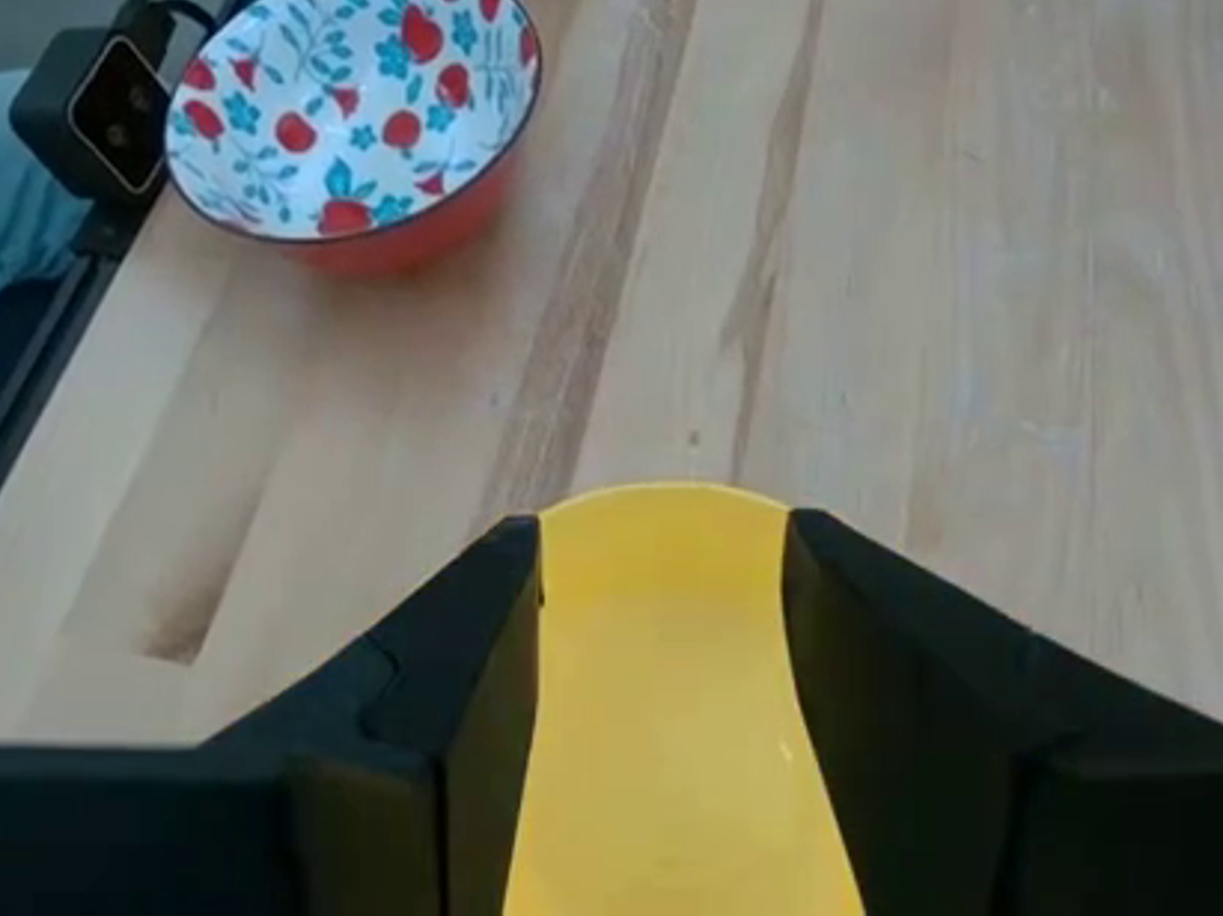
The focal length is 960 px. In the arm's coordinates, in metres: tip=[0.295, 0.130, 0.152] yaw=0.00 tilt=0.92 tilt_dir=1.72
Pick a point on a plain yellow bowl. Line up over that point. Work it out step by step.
Plain yellow bowl: at (679, 822)
Spot straight below the gripper: (718, 774)
Offset right in the picture: about -0.010 m
Offset up in the picture: about -0.011 m
Picture right, in the arm's axes = (cos(yaw), sin(yaw)) = (cos(0.00), sin(0.00)) = (1.000, 0.000)
Picture up, in the arm's axes = (-sin(yaw), cos(yaw)) = (0.000, 1.000)
Move = offset right * picture right + offset up * picture up = -0.010 * (1.000, 0.000) + (-0.011) * (0.000, 1.000) = (-0.010, -0.011) m
New position = tip + move = (0.295, 0.130) + (-0.010, -0.011) = (0.285, 0.119) m
Length of the move = sqrt((-0.010)^2 + (-0.011)^2) = 0.015 m
Lined up already (within 0.02 m)? 0.015 < 0.02, so yes
